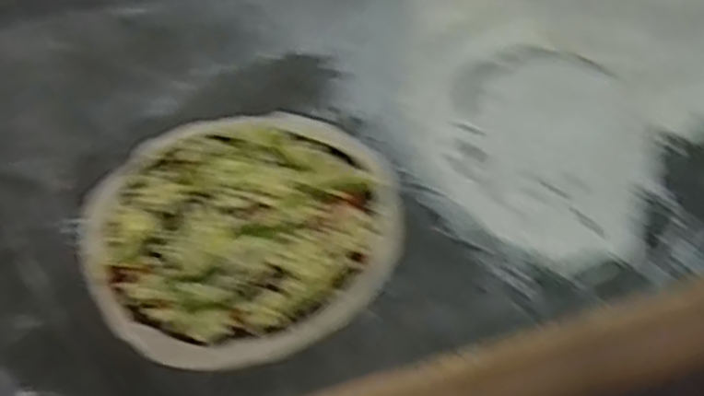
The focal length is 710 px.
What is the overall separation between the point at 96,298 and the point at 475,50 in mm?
522

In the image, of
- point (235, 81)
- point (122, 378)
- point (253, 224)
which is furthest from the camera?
point (235, 81)

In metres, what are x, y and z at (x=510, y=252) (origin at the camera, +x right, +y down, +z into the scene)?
(0.158, 0.055, 0.711)

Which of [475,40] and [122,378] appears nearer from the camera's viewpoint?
[122,378]

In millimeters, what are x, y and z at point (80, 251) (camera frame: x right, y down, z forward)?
(-268, 53, 701)

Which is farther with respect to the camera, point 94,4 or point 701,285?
point 94,4

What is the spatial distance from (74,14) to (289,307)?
49.2 centimetres

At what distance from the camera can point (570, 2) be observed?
92.7cm

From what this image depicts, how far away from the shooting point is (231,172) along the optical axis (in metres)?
0.768

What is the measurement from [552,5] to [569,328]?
453mm

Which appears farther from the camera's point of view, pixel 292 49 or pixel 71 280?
pixel 292 49

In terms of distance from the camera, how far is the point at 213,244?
70.9cm

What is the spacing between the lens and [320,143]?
2.595 ft

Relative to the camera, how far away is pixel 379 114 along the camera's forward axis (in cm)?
83.2

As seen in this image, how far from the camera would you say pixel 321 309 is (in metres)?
0.666

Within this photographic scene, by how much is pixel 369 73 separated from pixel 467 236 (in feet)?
0.861

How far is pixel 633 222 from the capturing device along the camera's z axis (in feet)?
2.386

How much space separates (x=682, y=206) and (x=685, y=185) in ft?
0.102

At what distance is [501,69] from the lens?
860mm

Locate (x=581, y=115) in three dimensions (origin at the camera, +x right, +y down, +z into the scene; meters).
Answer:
(0.264, -0.095, 0.815)

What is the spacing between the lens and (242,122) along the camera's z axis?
0.816 m

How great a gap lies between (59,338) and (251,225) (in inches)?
8.18

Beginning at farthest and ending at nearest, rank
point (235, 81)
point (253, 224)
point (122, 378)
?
1. point (235, 81)
2. point (253, 224)
3. point (122, 378)
